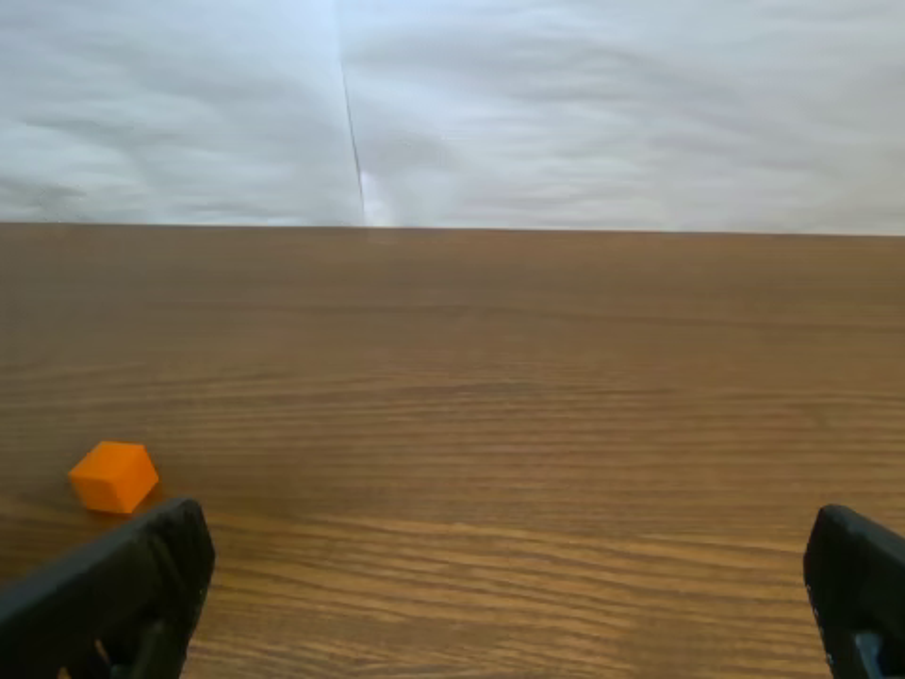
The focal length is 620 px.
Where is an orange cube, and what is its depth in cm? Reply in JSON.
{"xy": [114, 478], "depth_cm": 31.5}
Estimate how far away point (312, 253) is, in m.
0.591
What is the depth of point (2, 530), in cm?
31.7
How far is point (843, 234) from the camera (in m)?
0.595
